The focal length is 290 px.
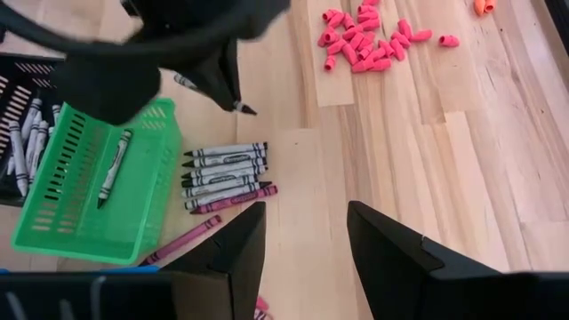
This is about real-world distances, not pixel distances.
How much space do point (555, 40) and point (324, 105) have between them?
28.7 centimetres

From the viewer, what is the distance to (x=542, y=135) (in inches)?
12.01

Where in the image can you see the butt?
[185, 82]

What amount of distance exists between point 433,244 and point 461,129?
0.293 meters

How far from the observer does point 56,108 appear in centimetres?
33.5

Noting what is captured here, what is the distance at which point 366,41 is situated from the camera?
34.1cm

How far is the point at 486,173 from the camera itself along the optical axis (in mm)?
295

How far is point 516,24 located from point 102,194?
516mm

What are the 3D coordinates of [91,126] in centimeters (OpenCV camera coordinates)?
(-20.3, -3.8, 30.5)

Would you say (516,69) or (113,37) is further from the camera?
(113,37)

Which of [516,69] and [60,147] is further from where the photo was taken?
[516,69]

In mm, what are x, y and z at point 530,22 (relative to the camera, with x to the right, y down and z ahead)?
(303, -170, 350)

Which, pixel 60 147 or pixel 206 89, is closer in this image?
pixel 206 89

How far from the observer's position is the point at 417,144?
309 mm

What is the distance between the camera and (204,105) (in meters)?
0.335

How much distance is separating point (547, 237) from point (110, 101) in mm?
379

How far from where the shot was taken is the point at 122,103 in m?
0.153

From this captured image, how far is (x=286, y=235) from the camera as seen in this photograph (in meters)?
0.286
